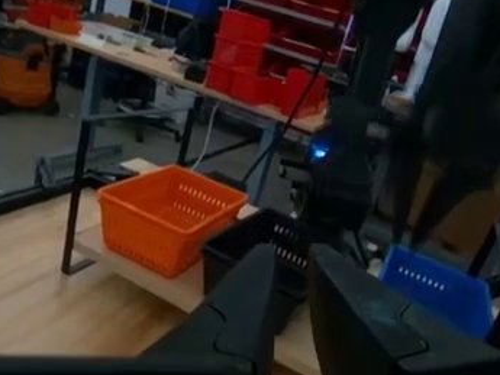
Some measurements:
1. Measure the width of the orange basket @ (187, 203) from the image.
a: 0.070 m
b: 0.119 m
b: 0.119 m
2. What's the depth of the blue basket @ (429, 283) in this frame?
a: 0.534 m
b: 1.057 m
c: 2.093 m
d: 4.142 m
a: 0.534 m
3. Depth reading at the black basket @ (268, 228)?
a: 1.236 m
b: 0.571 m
b: 0.571 m
